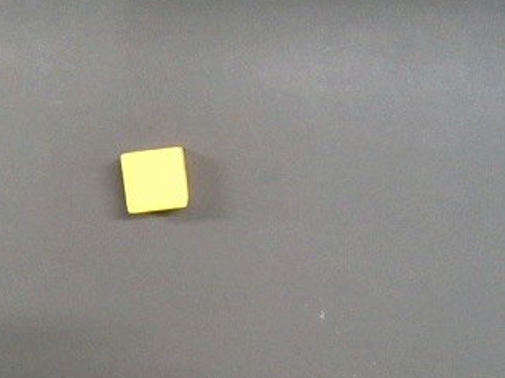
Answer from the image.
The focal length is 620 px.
Side to side, the width of the block is about 5.1 cm.
